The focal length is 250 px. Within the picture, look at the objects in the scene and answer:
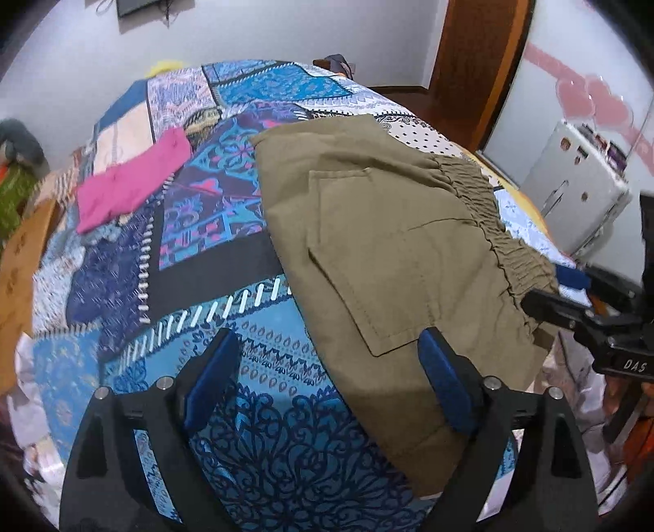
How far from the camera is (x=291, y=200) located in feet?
0.506

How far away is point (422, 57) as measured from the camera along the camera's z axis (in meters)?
1.561

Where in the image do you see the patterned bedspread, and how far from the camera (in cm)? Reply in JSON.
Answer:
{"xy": [229, 229], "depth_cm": 17.2}

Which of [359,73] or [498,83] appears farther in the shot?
[359,73]

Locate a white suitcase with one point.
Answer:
(581, 192)

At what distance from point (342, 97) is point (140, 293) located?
0.468 m

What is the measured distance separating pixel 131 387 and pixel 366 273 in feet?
0.556

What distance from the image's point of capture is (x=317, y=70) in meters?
0.495

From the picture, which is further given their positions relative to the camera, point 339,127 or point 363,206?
point 339,127

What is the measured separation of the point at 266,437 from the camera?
0.299ft

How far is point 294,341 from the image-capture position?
0.118 metres

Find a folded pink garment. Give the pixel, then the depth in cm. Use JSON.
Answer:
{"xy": [131, 184], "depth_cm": 32.1}

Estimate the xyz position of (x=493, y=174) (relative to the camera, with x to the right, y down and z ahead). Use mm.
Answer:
(260, -141, 314)

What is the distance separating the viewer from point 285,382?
0.106 metres

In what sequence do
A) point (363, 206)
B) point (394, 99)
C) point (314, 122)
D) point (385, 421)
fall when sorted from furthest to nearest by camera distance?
point (394, 99) > point (314, 122) > point (363, 206) > point (385, 421)

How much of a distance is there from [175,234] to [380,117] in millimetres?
358

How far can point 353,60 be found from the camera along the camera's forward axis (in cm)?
139.1

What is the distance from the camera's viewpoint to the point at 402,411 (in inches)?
3.53

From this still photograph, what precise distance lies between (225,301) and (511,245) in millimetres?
198

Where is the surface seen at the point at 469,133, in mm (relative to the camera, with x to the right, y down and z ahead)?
(1094, -1012, 1526)
